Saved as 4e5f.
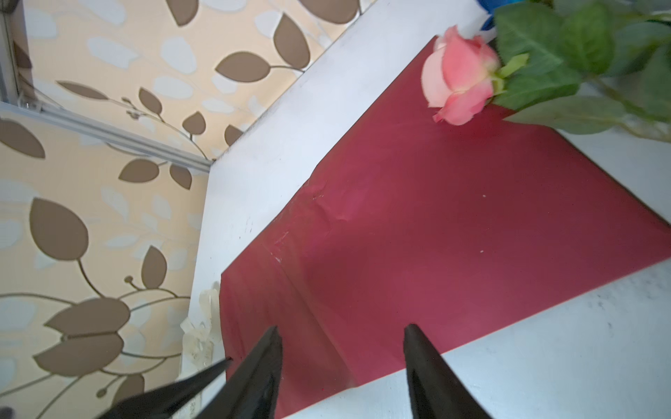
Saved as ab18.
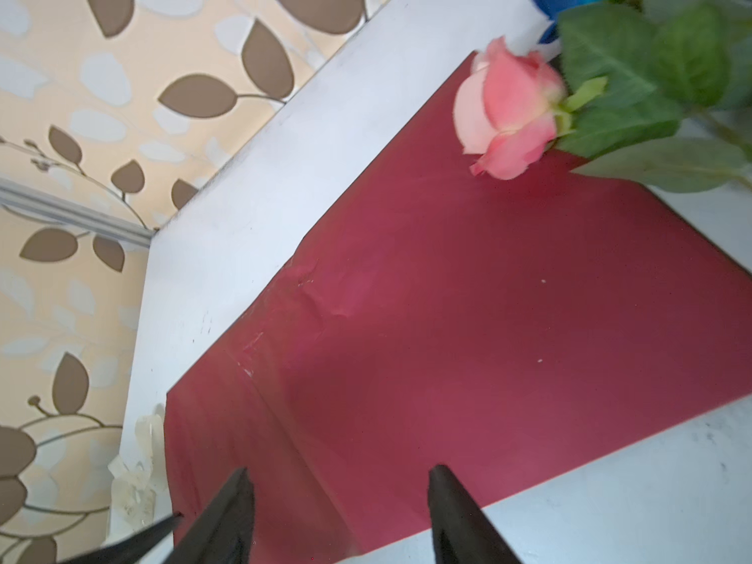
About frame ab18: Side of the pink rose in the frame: right.
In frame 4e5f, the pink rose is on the right.
